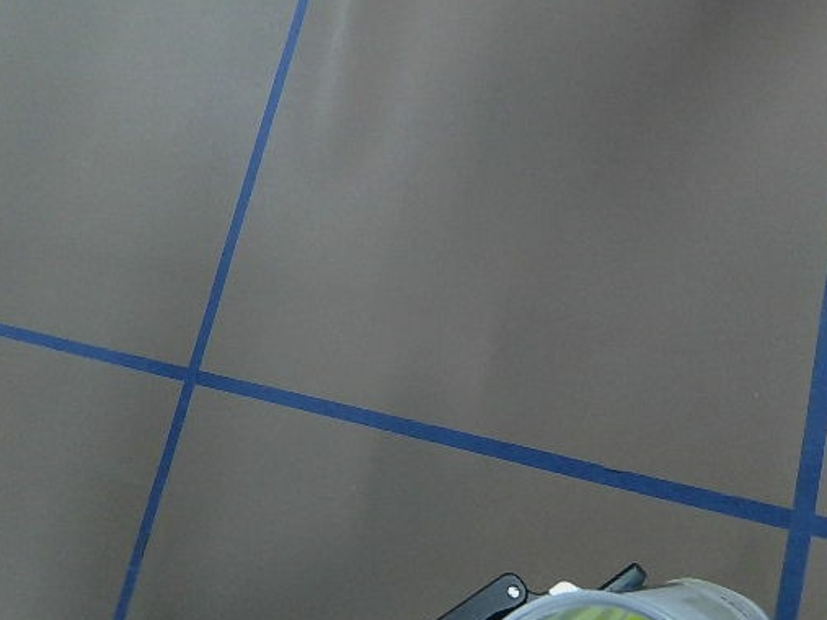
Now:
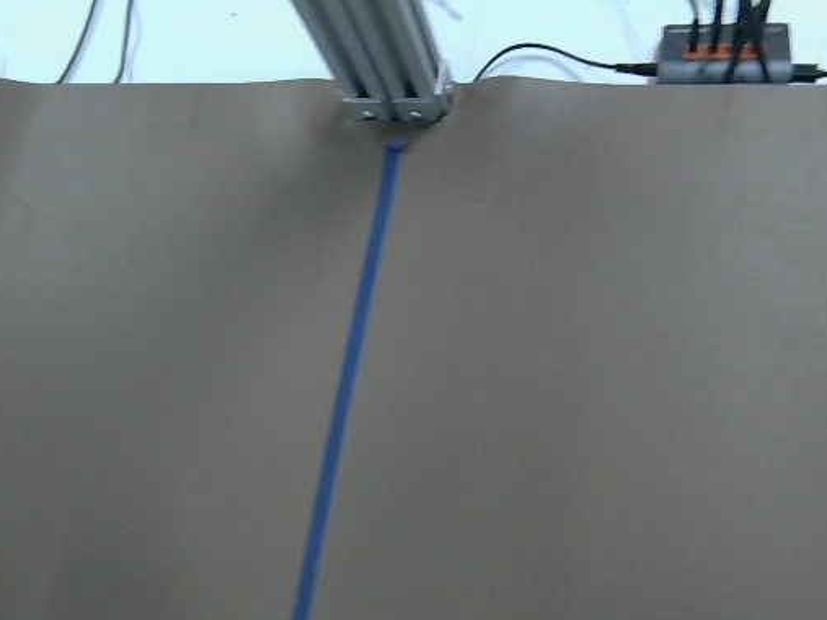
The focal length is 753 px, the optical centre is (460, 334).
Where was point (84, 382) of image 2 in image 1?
[673, 143]
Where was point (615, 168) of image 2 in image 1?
out of view
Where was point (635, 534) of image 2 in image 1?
out of view
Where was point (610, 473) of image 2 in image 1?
out of view
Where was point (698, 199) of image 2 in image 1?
out of view
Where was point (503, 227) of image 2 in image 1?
out of view
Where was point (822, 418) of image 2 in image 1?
out of view
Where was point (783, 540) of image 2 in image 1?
out of view
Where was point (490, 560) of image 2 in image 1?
out of view
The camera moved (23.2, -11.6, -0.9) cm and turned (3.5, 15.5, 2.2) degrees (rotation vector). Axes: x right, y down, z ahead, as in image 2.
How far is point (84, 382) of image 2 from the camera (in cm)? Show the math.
Match in image 1: (673, 143)
Lens distortion: small
With the camera's turn undone = (673, 143) rotated by (-3.5, -15.5, -2.2) degrees = (456, 194)
Shift in x = 456 - 84 = 372 px
Pixels from centre = 456 - 460 = -4 px
Depth = (focal length * move right - pixels from centre * move ahead) / shift = (753 * 23.2 - (-4) * (-0.9)) / 372 = (17469.6 - 3.6) / 372 = 17466 / 372 = 47.0 cm
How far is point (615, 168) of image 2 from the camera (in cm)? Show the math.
Match in image 1: out of view, so can't triangulate
Depth by eye: about 45.4 cm
